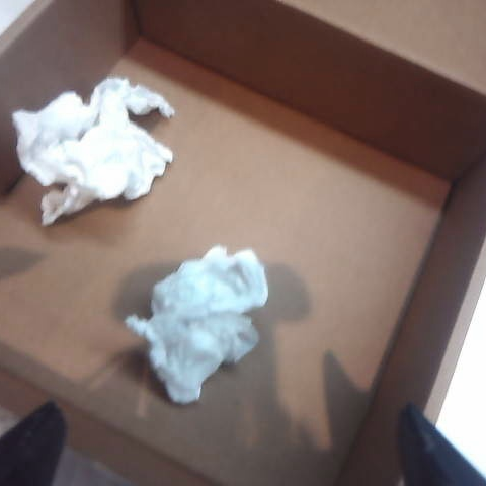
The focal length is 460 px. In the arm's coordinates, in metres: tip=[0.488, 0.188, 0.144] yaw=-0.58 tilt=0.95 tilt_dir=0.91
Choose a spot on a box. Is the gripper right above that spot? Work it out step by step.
Box: pixel (347, 137)
Spot straight below the gripper: (224, 427)
Error right in the image ≈ 0.056 m
Error up in the image ≈ 0.146 m
Image right, in the arm's axes = (cos(yaw), sin(yaw)) = (cos(-0.58), sin(-0.58)) = (0.836, -0.548)
Image up, in the arm's axes = (-sin(yaw), cos(yaw)) = (0.548, 0.836)
Move = error right * image right + error up * image up = 0.056 * (0.836, -0.548) + 0.146 * (0.548, 0.836) = (0.127, 0.091) m
Target = tip + move = (0.488, 0.188) + (0.127, 0.091) = (0.615, 0.279) m
Length of the move = sqrt(0.127^2 + 0.091^2) = 0.156 m
Lined up (within 0.02 m)? 0.156 >= 0.02, so no
